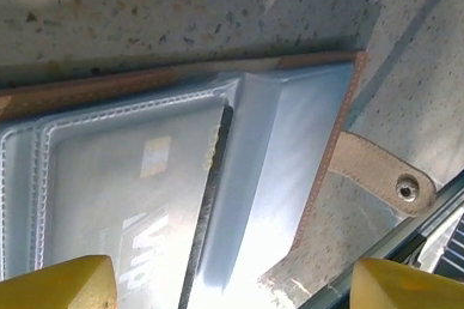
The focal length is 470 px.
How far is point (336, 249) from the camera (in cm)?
30.7
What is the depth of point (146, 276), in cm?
13.8
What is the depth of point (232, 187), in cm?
15.2
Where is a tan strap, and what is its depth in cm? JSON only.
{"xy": [389, 177], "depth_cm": 20.0}
